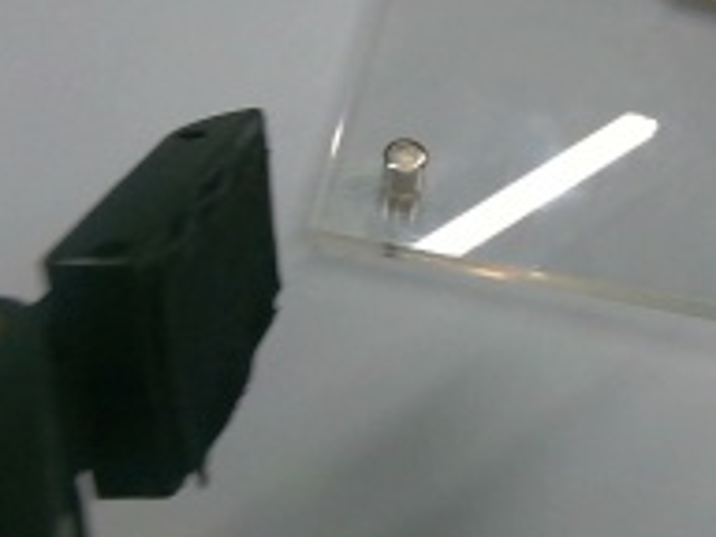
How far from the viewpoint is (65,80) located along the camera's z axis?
0.546 feet

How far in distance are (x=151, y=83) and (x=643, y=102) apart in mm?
105

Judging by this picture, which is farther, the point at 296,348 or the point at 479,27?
the point at 479,27

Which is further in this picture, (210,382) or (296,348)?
(296,348)

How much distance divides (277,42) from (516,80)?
5.2 centimetres

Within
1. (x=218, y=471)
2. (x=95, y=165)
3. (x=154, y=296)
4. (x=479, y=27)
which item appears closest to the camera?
(x=154, y=296)

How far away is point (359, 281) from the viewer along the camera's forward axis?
0.147 m

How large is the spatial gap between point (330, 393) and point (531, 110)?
0.076m

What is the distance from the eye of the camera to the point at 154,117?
0.533ft

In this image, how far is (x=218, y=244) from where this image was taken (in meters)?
0.087

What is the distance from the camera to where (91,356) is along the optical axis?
3.07 inches

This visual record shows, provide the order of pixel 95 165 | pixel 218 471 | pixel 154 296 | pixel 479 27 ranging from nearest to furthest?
pixel 154 296
pixel 218 471
pixel 95 165
pixel 479 27

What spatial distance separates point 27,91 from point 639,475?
0.438ft

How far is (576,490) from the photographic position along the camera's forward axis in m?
0.130

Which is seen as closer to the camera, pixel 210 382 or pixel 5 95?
pixel 210 382

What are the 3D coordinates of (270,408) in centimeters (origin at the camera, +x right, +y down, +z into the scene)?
(-1.3, 2.2, 13.5)

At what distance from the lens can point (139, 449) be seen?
79 millimetres

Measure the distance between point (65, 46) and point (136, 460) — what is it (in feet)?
0.387

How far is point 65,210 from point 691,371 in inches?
4.54

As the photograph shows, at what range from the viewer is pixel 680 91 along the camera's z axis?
0.176 metres

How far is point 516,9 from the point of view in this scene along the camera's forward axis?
7.28 inches

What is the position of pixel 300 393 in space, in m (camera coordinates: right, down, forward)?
(-0.009, 0.020, 0.136)

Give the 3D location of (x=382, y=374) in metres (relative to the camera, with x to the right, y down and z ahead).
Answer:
(0.005, 0.018, 0.138)
